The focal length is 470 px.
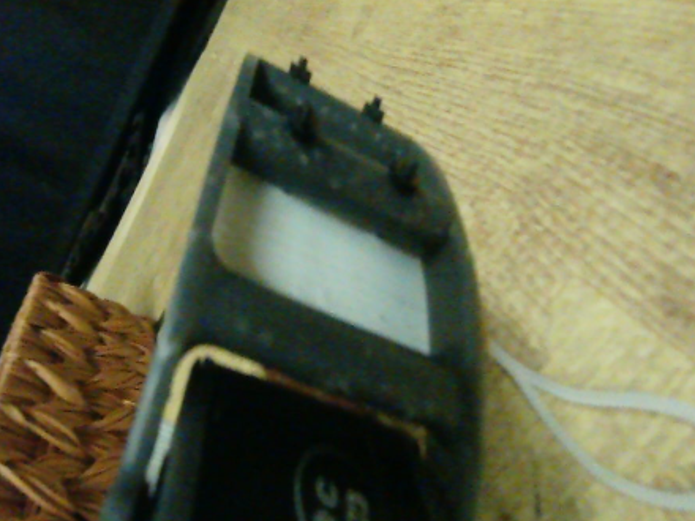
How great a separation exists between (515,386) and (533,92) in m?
0.078

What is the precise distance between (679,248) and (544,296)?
26 mm

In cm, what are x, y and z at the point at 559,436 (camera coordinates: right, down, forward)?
(3.9, 3.3, 10.5)

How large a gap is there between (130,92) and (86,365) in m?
0.548

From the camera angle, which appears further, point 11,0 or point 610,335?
point 11,0

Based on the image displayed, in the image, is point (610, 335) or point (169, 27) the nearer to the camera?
point (610, 335)

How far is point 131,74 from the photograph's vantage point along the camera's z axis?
65.2 centimetres

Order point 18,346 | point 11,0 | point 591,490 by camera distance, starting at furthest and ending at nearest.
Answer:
1. point 11,0
2. point 18,346
3. point 591,490

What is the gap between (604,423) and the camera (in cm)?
10.1

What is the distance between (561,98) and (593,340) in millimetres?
62

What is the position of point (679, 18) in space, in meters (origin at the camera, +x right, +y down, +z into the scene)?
(0.073, -0.054, 0.116)

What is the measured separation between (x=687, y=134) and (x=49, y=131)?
2.420ft

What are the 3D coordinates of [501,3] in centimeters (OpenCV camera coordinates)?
(5.0, -8.4, 16.2)

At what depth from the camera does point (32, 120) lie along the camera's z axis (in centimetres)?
60.1

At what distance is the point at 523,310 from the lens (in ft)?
0.393

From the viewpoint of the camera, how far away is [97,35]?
604mm

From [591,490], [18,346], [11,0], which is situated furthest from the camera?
[11,0]

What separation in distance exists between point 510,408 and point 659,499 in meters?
0.029

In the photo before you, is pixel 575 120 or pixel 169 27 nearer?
pixel 575 120

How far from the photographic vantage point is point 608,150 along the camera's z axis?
0.388 ft

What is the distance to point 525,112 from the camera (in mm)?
139

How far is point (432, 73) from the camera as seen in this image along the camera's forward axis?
0.579 feet

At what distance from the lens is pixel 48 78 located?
1.938ft
